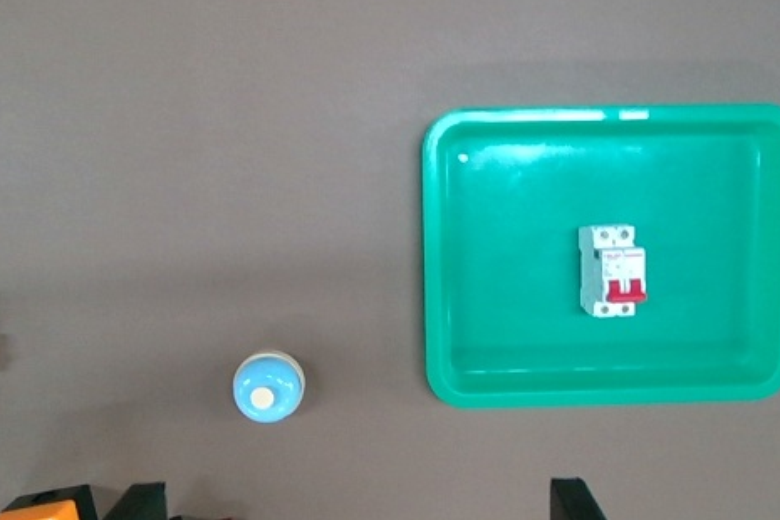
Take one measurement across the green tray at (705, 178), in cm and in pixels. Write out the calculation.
Real size ≈ 26.3 cm
Edges: (611, 108), (617, 403)
Apparent size = √((617 − 611)² + (403 − 108)²) = 295 px
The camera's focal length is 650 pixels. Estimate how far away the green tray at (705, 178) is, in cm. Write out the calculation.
Distance from the camera = focal length × real size / apparent size = 650 × 26.3 / 295 = 57.9 cm
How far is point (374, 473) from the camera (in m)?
0.617
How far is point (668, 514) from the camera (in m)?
0.625
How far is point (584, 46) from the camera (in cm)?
57.2
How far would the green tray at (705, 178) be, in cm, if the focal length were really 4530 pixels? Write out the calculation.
Distance from the camera = focal length × real size / apparent size = 4530 × 26.3 / 295 = 403.9 cm
